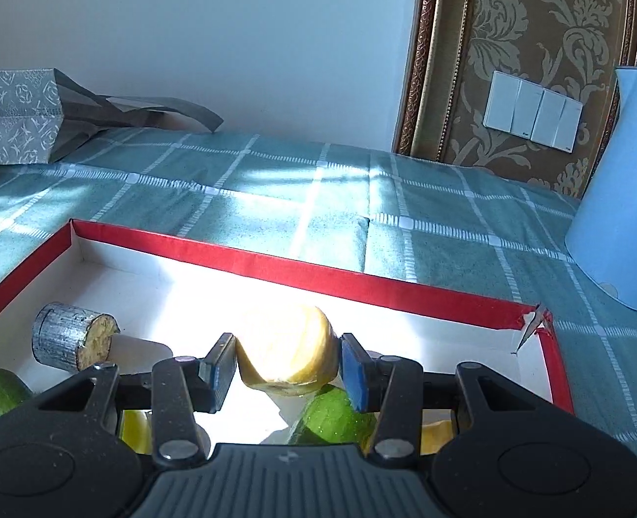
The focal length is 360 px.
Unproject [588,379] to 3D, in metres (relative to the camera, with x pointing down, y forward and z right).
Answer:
(0.085, 0.200, 0.194)

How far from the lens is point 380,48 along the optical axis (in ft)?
1.595

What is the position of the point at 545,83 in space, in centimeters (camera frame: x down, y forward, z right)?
(-26.7, 44.7, 36.0)

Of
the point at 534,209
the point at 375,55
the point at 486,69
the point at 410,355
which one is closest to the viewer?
the point at 410,355

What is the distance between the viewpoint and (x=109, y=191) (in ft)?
1.032

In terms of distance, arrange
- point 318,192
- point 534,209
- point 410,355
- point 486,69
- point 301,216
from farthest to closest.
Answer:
point 486,69 → point 534,209 → point 318,192 → point 301,216 → point 410,355

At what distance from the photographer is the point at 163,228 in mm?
280

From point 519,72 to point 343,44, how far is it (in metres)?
0.274

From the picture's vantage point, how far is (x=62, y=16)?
1.577 feet

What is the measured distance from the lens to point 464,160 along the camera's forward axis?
1.757 ft

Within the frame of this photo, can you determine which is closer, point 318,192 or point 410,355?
point 410,355

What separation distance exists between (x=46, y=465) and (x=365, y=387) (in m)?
0.079

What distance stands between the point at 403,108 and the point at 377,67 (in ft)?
0.269

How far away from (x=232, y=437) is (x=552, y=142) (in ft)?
1.976

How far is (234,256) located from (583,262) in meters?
0.341

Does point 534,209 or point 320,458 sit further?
point 534,209

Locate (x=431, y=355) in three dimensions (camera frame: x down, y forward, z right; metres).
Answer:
(0.055, 0.200, 0.066)

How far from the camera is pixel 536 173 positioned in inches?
20.87

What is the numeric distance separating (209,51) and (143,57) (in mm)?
131

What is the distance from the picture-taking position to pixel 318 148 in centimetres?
45.0

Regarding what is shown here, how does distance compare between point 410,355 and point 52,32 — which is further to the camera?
point 52,32

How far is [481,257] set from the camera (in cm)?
30.2

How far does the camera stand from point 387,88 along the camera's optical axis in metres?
0.519
